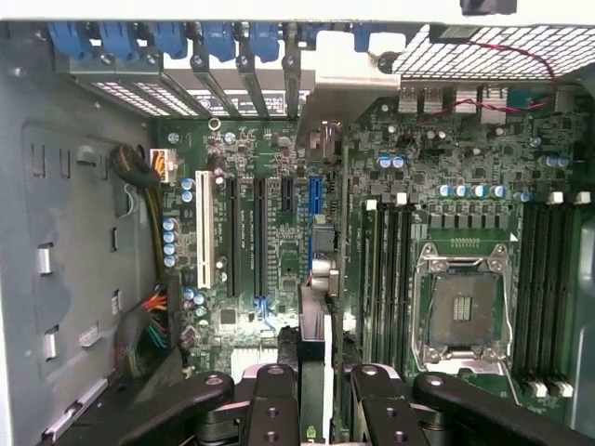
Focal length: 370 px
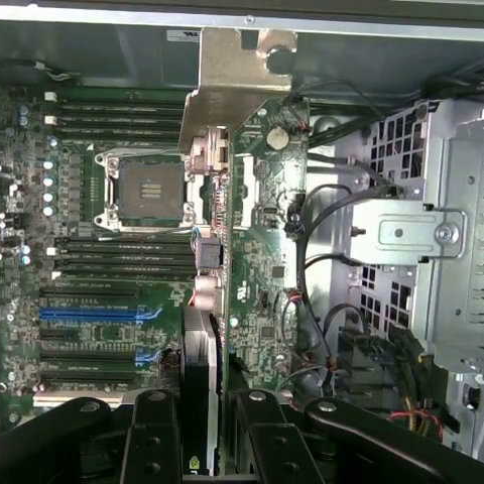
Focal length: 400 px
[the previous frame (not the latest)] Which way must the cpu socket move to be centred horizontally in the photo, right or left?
left
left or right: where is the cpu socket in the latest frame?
left
